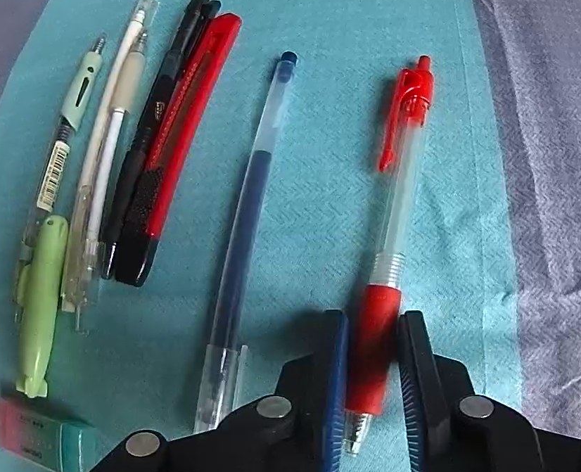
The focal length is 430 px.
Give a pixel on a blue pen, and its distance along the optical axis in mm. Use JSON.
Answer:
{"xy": [252, 182], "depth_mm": 145}

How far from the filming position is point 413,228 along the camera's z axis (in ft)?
0.439

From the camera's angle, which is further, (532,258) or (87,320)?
(87,320)

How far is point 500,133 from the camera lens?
0.138m

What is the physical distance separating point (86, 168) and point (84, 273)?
0.141 feet

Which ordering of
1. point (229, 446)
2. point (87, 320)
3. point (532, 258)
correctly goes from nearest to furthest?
point (229, 446) < point (532, 258) < point (87, 320)

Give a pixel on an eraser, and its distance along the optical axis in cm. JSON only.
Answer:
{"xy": [45, 432], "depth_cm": 12.8}

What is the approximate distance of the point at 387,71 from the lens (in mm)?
155

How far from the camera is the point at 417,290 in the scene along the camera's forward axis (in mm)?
127

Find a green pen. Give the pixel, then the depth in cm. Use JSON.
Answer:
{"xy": [41, 295], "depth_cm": 14.0}

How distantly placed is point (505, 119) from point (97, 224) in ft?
0.508

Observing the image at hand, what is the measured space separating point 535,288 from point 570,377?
0.103 feet

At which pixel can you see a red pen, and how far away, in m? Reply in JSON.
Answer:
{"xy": [403, 153], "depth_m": 0.141}

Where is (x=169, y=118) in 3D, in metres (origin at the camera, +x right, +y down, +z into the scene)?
(-0.048, -0.044, 0.159)

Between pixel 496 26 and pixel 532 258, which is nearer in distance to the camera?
pixel 532 258

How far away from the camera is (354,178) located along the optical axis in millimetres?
143

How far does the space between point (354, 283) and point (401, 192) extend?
0.034 meters

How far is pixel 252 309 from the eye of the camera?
0.135 meters

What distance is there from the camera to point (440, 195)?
135mm

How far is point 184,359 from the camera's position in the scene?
0.440 feet

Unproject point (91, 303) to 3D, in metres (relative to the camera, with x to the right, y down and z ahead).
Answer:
(-0.073, 0.025, 0.145)
